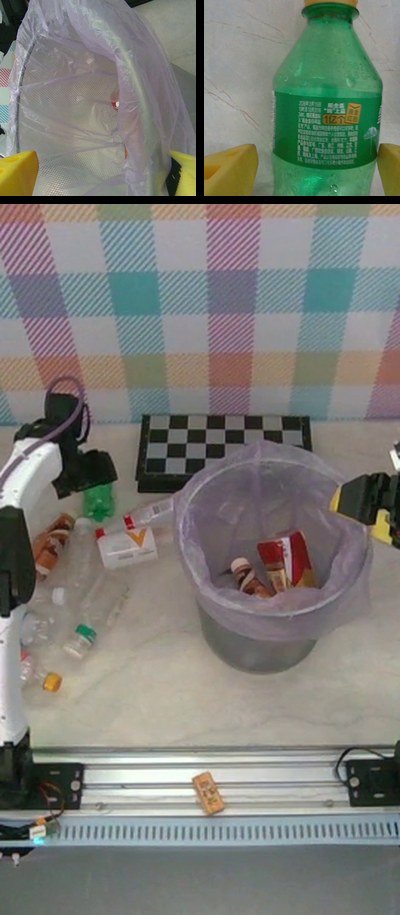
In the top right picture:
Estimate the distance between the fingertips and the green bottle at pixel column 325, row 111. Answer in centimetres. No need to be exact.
I'd put it at 3 cm.
